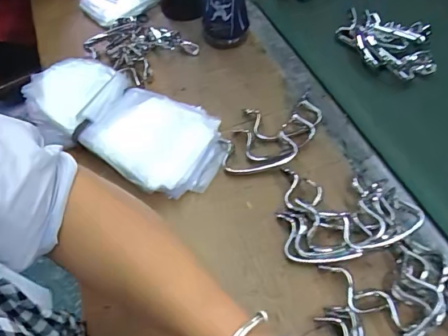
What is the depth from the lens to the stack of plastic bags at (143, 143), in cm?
50.5
